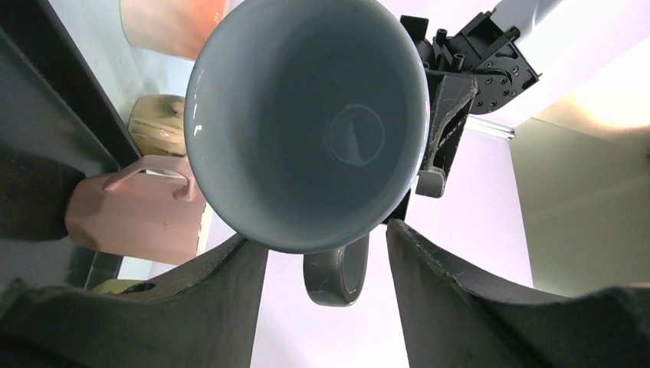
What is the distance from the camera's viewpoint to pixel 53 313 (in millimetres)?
37

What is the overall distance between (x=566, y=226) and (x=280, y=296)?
4.422ft

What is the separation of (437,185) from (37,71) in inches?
11.19

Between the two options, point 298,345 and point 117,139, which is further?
point 298,345

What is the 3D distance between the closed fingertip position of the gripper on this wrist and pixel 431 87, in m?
0.12

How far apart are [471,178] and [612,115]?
69.4cm

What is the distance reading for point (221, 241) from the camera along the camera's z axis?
0.69 m

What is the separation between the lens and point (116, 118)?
0.28 meters

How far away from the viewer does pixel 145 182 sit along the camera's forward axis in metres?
0.28

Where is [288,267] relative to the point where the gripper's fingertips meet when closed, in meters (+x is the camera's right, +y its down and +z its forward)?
(-0.084, 0.161, 0.563)

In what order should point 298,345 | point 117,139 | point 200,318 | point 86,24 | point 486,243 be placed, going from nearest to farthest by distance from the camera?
point 200,318, point 86,24, point 117,139, point 298,345, point 486,243

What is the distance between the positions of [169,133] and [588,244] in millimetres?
1705

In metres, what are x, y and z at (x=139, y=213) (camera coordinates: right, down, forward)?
(-0.157, 0.023, 0.273)

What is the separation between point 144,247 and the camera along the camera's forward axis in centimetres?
28.0

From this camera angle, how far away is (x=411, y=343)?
105mm

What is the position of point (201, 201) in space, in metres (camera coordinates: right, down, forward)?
(-0.111, 0.014, 0.290)

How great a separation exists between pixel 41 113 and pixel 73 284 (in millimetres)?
182

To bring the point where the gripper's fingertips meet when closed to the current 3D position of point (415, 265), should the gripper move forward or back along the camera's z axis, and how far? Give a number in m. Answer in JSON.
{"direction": "back", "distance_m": 0.050}

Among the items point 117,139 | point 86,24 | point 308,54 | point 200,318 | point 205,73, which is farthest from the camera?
point 117,139

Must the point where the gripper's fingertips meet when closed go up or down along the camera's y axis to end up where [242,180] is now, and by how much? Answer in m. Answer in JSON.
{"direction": "up", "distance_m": 0.019}

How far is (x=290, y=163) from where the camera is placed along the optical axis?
149 millimetres

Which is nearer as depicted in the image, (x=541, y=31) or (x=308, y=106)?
(x=308, y=106)

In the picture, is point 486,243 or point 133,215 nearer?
point 133,215

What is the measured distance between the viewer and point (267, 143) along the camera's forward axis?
14.2 centimetres

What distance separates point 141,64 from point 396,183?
1.289ft

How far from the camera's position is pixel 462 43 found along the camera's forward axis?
30.5cm

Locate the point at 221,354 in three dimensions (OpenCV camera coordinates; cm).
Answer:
(-2.7, 4.3, 8.3)
